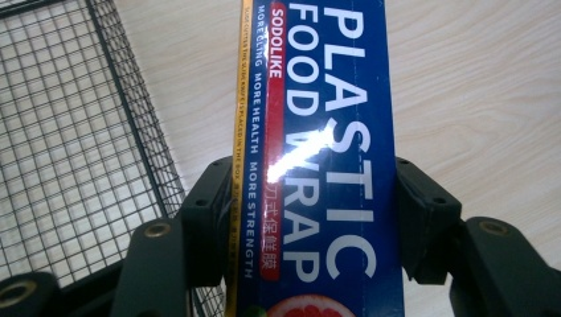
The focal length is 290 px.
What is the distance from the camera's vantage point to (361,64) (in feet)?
0.32

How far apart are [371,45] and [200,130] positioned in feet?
0.59

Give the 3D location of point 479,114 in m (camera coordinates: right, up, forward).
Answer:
(0.191, 0.042, 0.271)

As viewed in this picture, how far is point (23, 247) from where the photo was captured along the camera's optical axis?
225mm

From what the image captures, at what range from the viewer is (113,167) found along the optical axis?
0.783 ft

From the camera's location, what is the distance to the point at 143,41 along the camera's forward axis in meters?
0.26

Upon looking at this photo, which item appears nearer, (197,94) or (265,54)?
(265,54)

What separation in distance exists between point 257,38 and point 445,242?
8.2 cm

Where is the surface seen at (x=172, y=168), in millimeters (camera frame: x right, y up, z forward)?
(-90, -9, 242)

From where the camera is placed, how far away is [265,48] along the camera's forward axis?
0.09 meters

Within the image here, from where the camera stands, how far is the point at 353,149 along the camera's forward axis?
0.09 metres

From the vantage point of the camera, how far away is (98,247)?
23.0 cm

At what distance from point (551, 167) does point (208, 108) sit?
32.4cm

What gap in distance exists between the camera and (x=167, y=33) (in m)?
0.26

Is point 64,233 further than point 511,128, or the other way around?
point 511,128

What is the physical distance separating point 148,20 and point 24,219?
0.20 metres

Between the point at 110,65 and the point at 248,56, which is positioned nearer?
the point at 248,56

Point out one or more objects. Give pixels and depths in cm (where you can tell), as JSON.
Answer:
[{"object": "box", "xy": [318, 132], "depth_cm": 8.8}, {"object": "basket mesh", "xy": [73, 132]}]
